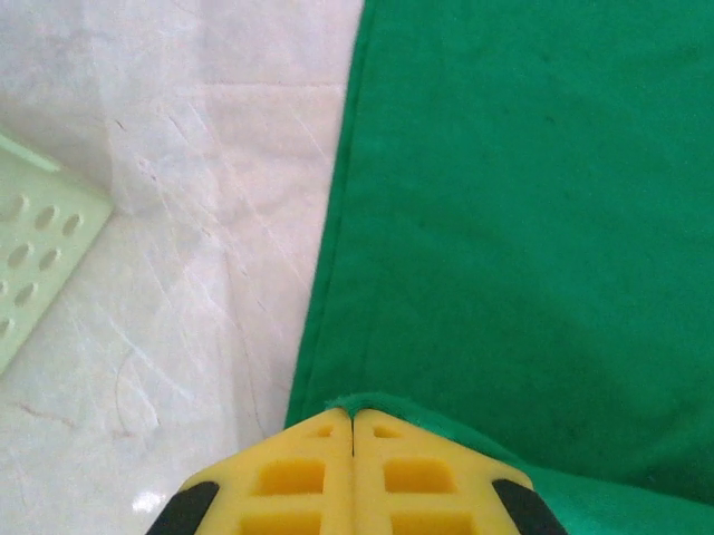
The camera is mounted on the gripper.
**Please tell me the depth of the spot at pixel (312, 309) as seen from the camera. Measure in m.**
0.182 m

**I'm checking: the spot at pixel (442, 440) further than 0.1 m from the camera?**
no

**At what distance from the camera does the spot at pixel (22, 402) appear (m)?**
0.174 m

**How far back from the lens is the spot at pixel (141, 157) (m)?**
0.184 m

**Quick one: depth of the spot at pixel (273, 210) (m)?**
0.185 m

**Give me the range from the camera to the spot at pixel (650, 148). Measure in m.**
0.190 m

**The spot at pixel (141, 157) from the spot at pixel (442, 440), distance (m)?**
0.169 m

**Based on this photo, what's the distance between the spot at pixel (312, 309) and the spot at pixel (532, 414) (m)?**
0.101 m

